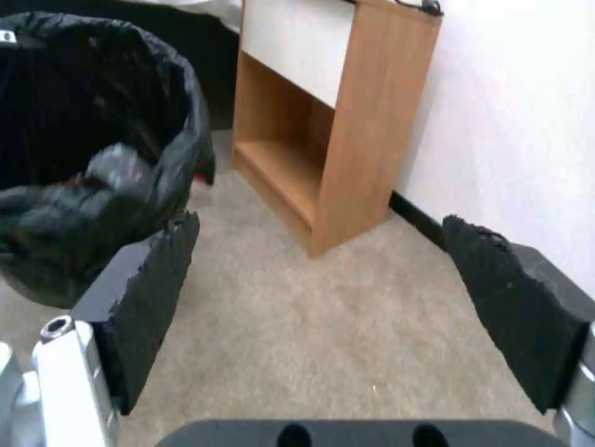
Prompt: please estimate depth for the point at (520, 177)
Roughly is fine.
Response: 72 cm

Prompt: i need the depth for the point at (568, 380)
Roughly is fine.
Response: 7 cm

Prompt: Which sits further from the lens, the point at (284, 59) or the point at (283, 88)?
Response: the point at (283, 88)

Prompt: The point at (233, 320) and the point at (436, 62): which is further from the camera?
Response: the point at (436, 62)

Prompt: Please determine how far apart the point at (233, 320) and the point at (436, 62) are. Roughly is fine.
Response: 72 cm

